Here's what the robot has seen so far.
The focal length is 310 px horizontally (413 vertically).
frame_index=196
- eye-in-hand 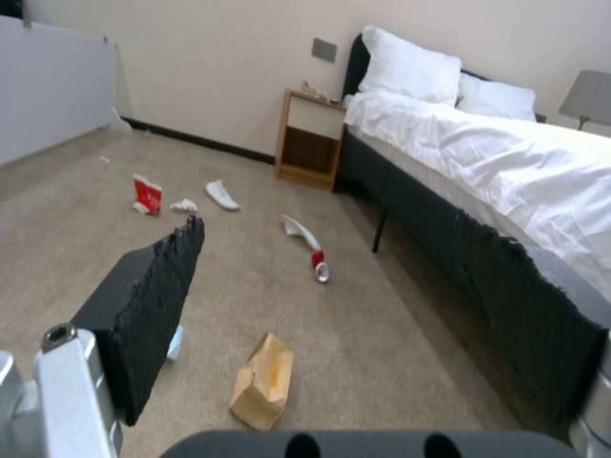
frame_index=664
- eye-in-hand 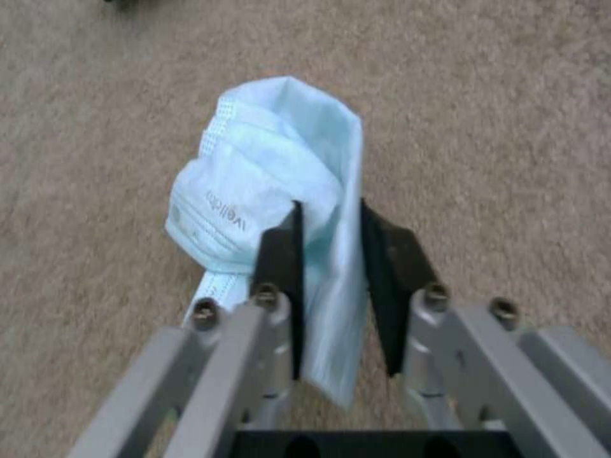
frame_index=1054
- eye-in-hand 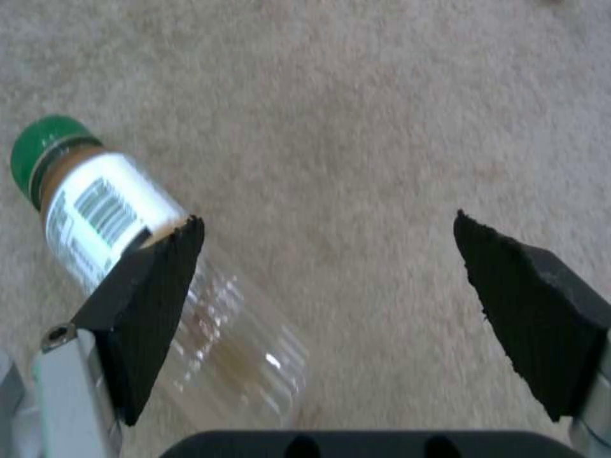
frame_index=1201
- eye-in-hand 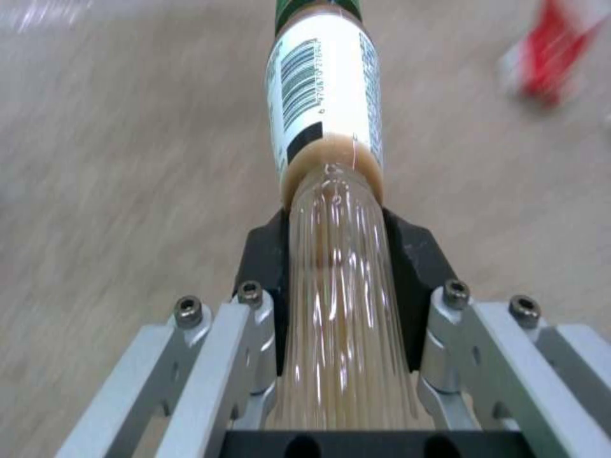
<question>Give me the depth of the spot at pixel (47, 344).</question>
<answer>around 0.7 ft</answer>
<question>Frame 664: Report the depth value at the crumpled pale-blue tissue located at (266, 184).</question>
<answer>around 0.4 ft</answer>
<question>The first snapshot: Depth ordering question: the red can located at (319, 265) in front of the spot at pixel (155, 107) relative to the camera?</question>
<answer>yep</answer>
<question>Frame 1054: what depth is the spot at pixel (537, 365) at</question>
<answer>around 0.3 ft</answer>
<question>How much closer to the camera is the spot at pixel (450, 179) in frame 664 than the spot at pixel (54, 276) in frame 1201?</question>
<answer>0.3 ft</answer>
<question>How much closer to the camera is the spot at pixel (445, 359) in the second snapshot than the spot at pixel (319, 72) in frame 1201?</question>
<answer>0.2 ft</answer>
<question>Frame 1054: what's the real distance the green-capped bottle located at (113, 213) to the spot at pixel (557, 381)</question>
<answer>around 0.5 ft</answer>
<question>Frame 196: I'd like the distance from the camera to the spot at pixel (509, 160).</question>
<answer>around 2.6 ft</answer>
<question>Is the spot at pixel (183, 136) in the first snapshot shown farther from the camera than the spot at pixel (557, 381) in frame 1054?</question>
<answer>yep</answer>
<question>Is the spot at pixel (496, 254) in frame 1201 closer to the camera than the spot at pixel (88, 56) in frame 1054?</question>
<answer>nope</answer>
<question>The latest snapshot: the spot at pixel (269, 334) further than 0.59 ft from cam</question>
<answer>nope</answer>
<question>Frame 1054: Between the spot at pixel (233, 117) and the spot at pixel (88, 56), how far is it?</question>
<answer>around 0.4 ft</answer>
